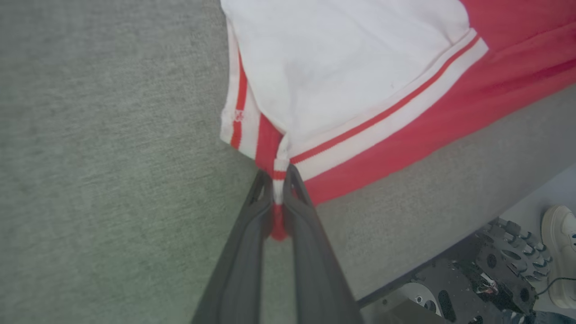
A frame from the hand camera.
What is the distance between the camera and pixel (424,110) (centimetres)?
Measured from the camera, pixel (424,110) is 13.0 centimetres away.
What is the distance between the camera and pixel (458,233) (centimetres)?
Measured from the camera, pixel (458,233) is 14.2 centimetres away.
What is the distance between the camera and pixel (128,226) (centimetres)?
Measured from the camera, pixel (128,226) is 9.5 centimetres away.
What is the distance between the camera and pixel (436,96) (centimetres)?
Measured from the camera, pixel (436,96) is 13.2 centimetres away.
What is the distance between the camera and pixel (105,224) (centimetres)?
Measured from the camera, pixel (105,224) is 9.3 centimetres away.
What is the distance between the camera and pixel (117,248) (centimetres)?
Measured from the camera, pixel (117,248) is 9.4 centimetres away.
